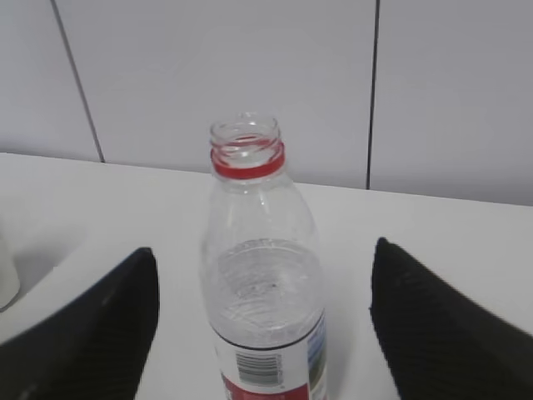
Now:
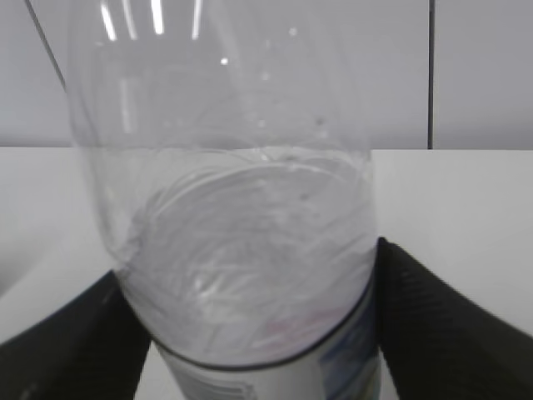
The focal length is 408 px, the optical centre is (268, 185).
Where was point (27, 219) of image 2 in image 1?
[51, 224]
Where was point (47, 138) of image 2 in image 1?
[51, 153]
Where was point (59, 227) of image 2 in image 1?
[81, 232]
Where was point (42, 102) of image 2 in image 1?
[53, 124]
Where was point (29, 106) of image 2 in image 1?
[41, 125]
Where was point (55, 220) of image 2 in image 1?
[76, 226]
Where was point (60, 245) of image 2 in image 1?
[86, 246]
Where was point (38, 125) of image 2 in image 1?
[46, 141]
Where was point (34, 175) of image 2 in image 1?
[47, 186]
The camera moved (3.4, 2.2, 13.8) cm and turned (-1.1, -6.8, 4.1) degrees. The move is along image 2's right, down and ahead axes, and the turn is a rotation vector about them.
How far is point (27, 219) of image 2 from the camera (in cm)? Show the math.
Match in image 1: (51, 224)
Lens distortion: small
With the camera's turn undone = (51, 224) rotated by (1.1, 6.8, -4.1) degrees = (113, 227)
Shift in x = 113 - 27 = 86 px
Pixels from centre = 113 - 268 = -155 px
Depth = (focal length · move right - pixels from centre · move ahead) / shift = (408 · 3.4 - (-155) · 13.8) / 86 = (1387.2 - (-2139)) / 86 = 3526.2 / 86 = 41.0 cm
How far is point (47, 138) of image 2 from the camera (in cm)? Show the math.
Match in image 1: (51, 153)
Lens distortion: small
With the camera's turn undone = (51, 153) rotated by (1.1, 6.8, -4.1) degrees = (108, 160)
Shift in x = 108 - 47 = 61 px
Pixels from centre = 108 - 268 = -160 px
Depth = (focal length · move right - pixels from centre · move ahead) / shift = (408 · 3.4 - (-160) · 13.8) / 61 = (1387.2 - (-2208)) / 61 = 3595.2 / 61 = 58.9 cm
